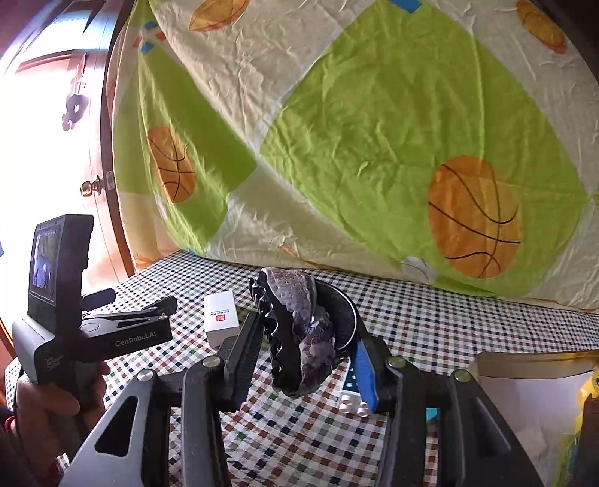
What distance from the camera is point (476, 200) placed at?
0.722 ft

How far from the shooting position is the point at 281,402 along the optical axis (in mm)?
178

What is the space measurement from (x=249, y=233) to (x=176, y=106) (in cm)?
29.2

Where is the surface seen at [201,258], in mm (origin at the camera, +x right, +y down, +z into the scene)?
(-218, 1, 463)

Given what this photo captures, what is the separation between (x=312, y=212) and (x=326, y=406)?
0.844 feet

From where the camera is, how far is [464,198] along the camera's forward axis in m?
0.226

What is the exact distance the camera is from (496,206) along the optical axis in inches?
8.28

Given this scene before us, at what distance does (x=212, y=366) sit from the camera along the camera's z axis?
0.071m

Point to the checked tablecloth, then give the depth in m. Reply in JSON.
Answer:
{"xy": [449, 326], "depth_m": 0.247}

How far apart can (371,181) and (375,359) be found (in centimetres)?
23.7

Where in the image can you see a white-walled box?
(532, 397)

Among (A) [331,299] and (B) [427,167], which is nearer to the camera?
(A) [331,299]

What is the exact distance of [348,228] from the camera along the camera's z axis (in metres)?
0.323

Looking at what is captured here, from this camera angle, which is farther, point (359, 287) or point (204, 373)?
point (359, 287)

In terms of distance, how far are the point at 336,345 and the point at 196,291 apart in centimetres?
31.2

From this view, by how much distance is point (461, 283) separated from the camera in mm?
287

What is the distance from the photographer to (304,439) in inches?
5.65

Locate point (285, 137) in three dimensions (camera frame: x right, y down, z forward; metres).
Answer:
(-0.022, -0.163, 0.282)
